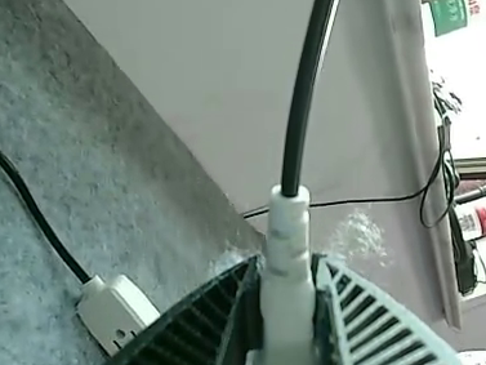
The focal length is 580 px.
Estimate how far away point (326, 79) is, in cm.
56.6
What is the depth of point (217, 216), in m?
0.656
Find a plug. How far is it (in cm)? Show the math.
Pixel: (115, 310)
Endpoints: (88, 328), (137, 287)
Apparent size = sqrt((137 - 88)^2 + (328 - 287)^2) = 64 px
Real size ≈ 3.3 cm
Distance = focal length * real size / apparent size = 580 * 3.3 / 64 = 29.9 cm
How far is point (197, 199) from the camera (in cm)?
60.9
